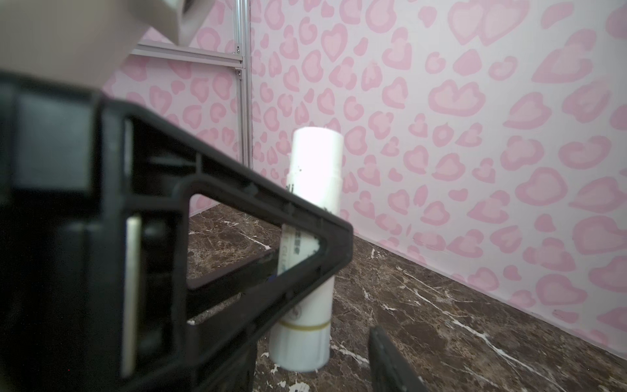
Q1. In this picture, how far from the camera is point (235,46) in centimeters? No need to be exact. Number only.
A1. 68

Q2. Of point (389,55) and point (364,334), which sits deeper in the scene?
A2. point (389,55)

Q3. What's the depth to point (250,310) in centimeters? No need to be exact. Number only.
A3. 6

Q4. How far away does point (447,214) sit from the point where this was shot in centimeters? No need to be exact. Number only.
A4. 53

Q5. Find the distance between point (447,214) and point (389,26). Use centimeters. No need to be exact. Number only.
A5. 43

